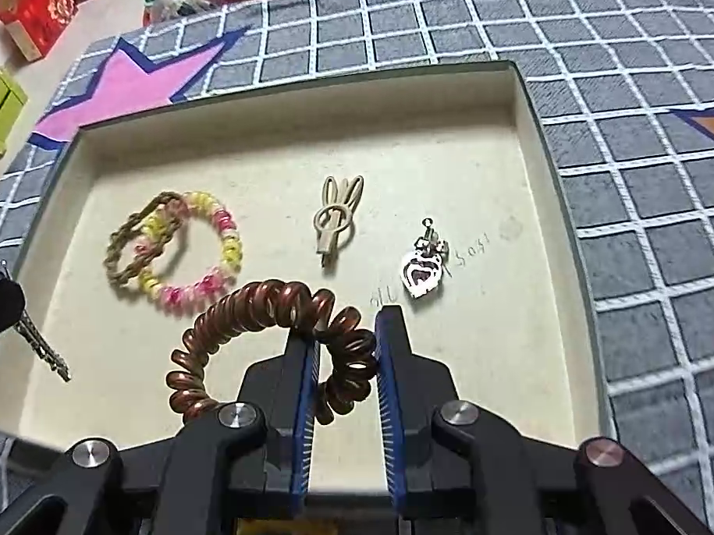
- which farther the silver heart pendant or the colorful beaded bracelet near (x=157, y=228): The colorful beaded bracelet
